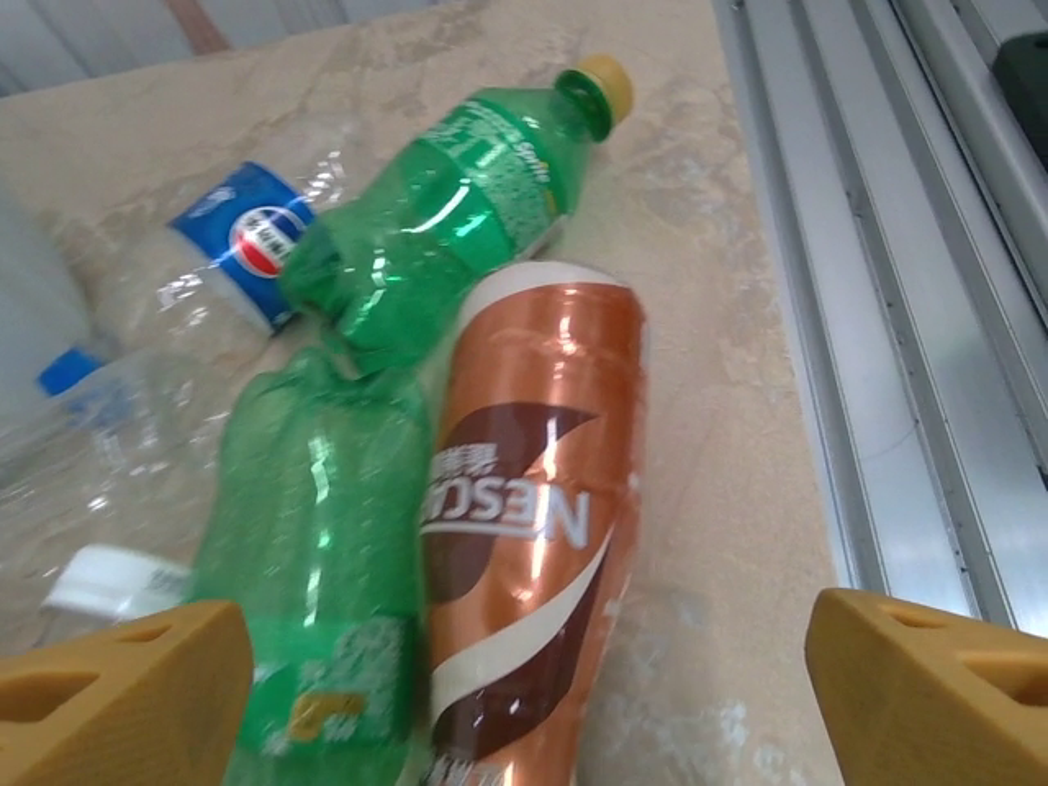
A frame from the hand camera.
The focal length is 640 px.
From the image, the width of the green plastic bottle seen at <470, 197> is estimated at 0.06 m.
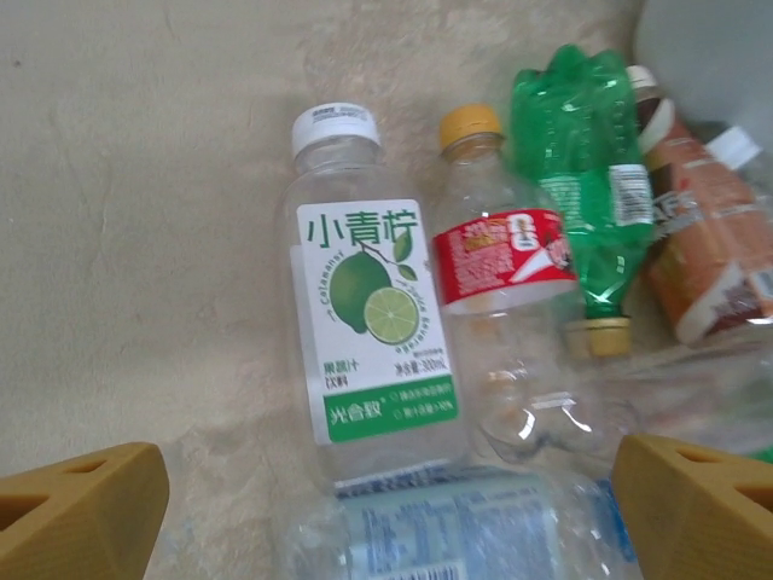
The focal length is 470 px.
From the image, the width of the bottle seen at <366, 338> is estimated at 0.06 m.
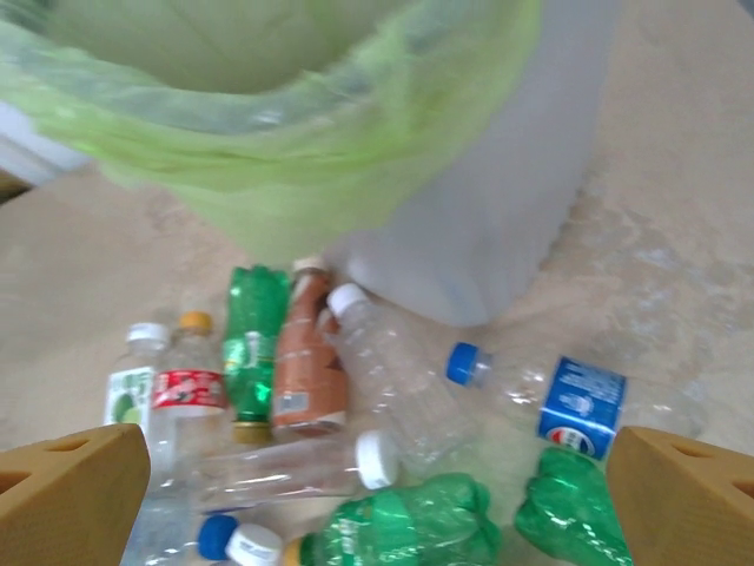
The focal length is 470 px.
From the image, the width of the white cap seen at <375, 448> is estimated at 0.03 m.
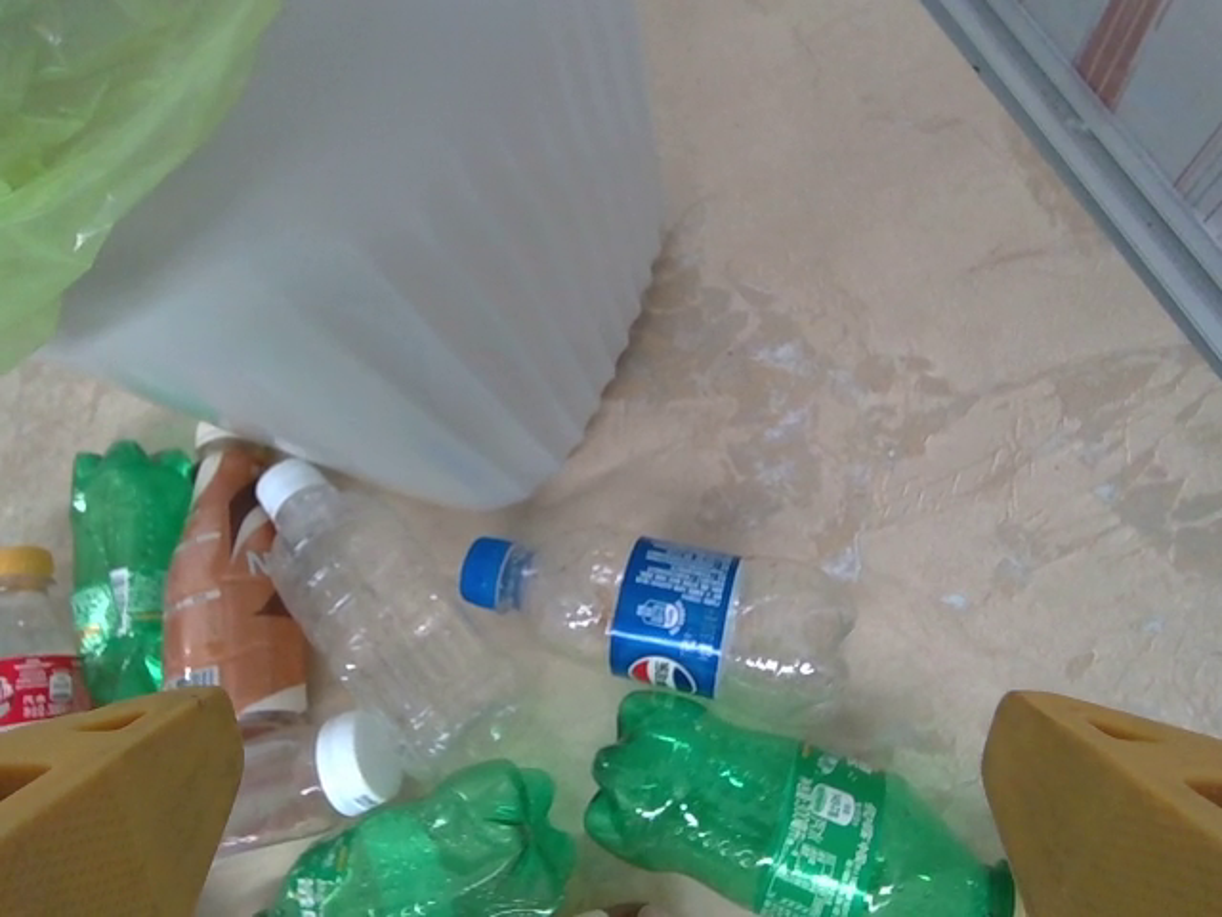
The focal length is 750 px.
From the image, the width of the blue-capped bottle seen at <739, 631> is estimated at 0.05 m.
